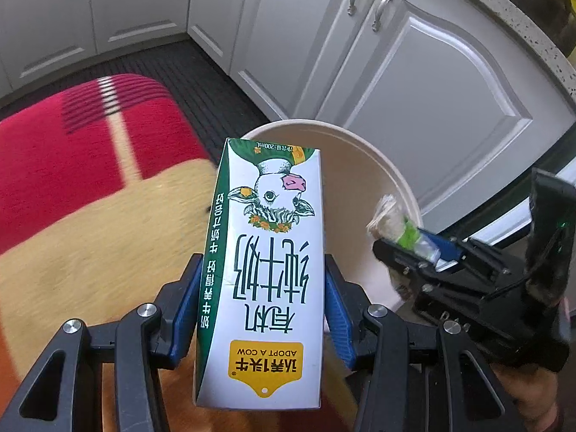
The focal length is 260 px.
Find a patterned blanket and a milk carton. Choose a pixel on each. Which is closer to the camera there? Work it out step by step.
Patterned blanket: at (78, 205), depth ~ 15.0 cm
Milk carton: at (261, 300), depth ~ 9.3 cm
Compare the depths: 9.3 < 15.0
Answer: milk carton
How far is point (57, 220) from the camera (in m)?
0.141
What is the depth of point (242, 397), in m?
0.074
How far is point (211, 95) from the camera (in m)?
0.966
